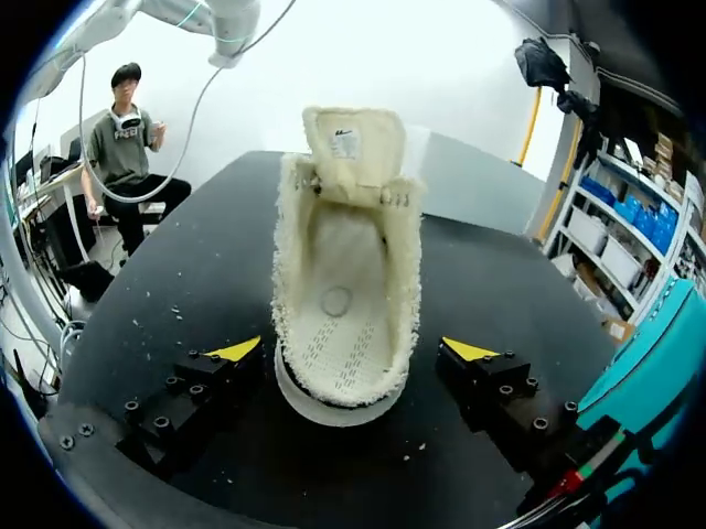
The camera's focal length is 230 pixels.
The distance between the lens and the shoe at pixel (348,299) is 171 mm.
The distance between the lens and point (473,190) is 358 mm.
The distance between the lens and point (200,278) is 169 mm.
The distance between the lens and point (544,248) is 1756 mm.
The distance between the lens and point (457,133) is 1421 mm.
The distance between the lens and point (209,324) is 137 mm.
